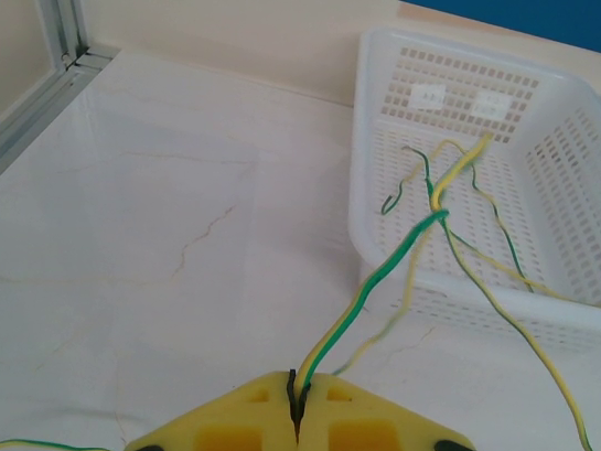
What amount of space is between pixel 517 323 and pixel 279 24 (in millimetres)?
418

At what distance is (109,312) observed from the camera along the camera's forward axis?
1.025 feet

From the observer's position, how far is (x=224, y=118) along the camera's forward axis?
49.1 cm

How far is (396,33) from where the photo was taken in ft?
1.580

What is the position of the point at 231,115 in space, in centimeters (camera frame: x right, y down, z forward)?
(-8.0, -12.6, 49.8)

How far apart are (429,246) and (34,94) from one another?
47.6 centimetres

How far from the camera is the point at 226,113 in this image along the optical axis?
500 mm

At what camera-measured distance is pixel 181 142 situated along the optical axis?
450 millimetres

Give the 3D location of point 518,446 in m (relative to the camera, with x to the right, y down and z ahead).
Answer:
(0.155, 0.157, 0.304)

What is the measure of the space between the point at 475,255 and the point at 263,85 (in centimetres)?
32.8

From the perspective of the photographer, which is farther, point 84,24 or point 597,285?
point 84,24

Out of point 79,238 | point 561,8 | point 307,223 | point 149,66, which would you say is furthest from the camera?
point 149,66

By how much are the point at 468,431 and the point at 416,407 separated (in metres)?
0.039

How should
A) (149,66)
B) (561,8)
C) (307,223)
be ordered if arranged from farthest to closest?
(149,66) > (561,8) > (307,223)

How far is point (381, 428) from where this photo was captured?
70 mm

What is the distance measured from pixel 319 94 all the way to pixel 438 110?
0.153 metres

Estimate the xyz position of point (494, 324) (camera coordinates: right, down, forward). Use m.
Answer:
(0.143, 0.073, 0.319)

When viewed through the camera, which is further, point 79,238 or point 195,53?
point 195,53

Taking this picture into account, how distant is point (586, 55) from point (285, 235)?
1.346ft

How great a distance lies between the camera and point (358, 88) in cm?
38.5

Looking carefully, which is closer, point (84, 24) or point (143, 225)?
point (143, 225)

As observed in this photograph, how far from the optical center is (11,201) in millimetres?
361

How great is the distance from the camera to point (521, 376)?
34.2 cm
